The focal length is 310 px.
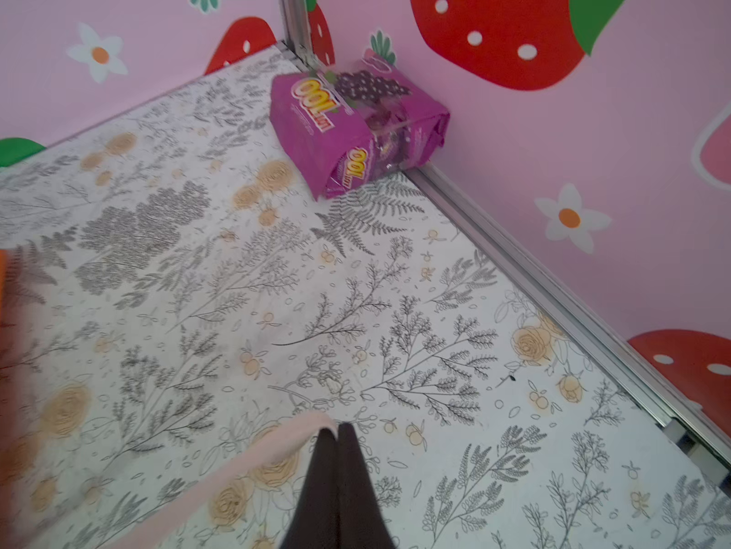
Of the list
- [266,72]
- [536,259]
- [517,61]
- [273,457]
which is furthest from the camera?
[266,72]

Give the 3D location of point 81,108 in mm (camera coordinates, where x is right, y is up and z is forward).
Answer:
(-399, 218, 391)

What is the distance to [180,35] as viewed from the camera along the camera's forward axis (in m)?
0.41

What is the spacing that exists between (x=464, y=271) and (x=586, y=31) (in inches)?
6.96

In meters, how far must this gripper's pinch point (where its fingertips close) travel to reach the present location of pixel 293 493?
0.17

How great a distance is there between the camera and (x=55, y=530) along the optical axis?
206 mm

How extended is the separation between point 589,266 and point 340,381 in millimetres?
245

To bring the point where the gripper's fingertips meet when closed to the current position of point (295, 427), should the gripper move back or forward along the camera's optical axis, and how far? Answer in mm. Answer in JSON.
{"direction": "forward", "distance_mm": 142}

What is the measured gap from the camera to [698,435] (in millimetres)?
263

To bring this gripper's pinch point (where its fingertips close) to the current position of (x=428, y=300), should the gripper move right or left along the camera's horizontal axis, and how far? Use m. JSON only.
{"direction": "right", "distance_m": 0.065}

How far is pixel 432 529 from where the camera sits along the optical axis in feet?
0.71

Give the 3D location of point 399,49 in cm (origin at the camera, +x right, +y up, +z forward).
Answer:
(3.7, 24.0, 34.9)

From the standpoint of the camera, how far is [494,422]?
0.801 feet

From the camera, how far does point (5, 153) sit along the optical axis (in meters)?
0.37

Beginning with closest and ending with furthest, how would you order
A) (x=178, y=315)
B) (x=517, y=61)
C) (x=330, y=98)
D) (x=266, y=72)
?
(x=517, y=61) → (x=178, y=315) → (x=330, y=98) → (x=266, y=72)

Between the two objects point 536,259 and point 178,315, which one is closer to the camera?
point 178,315

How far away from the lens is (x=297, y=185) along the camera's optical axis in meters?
0.34

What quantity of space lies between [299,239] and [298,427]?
0.16 m

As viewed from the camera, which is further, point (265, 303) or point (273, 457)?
point (265, 303)

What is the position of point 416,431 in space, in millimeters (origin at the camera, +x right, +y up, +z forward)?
(37, -111, 240)

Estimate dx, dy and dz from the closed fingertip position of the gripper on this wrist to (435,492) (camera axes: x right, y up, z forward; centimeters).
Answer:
(5.7, -9.4, 12.9)

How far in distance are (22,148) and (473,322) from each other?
23.99 inches

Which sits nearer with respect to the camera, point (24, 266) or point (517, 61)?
point (517, 61)

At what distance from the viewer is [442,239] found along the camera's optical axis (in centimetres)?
31.3

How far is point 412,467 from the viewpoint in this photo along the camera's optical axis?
0.755 ft

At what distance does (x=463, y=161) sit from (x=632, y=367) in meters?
0.24

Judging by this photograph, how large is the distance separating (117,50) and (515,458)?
614 mm
